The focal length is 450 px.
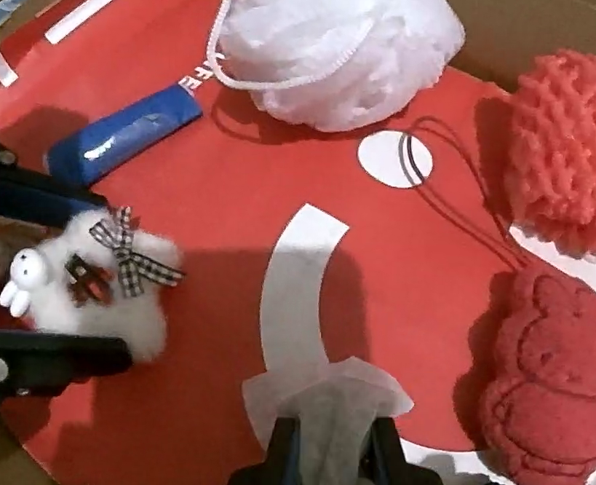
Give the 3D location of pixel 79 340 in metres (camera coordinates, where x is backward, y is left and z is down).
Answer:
(-0.117, 0.064, 0.026)

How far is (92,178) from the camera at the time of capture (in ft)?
0.607

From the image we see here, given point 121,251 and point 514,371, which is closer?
point 514,371

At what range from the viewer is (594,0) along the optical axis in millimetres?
135

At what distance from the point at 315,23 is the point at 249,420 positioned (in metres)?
0.126

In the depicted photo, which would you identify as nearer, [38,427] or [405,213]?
[38,427]

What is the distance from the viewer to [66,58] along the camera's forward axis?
0.210 m

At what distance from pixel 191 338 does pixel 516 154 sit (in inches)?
5.30

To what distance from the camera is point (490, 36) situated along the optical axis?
0.184 metres

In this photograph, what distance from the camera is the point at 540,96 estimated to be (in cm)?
14.1

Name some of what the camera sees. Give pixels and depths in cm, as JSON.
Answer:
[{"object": "red rabbit-shaped sponge", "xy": [541, 382], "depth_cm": 10.3}, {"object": "crumpled white tissue", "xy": [331, 433], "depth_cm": 10.6}]

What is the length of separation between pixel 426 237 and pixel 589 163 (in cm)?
6.7

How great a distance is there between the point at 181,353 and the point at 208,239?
0.045 meters

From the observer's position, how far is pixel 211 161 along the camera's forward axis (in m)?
0.188

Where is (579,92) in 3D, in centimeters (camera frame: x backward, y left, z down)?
(-13.2, -9.8, -5.9)

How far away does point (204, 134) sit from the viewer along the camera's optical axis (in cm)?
19.8

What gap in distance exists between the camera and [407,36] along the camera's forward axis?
0.139 metres

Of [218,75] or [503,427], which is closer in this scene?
[503,427]
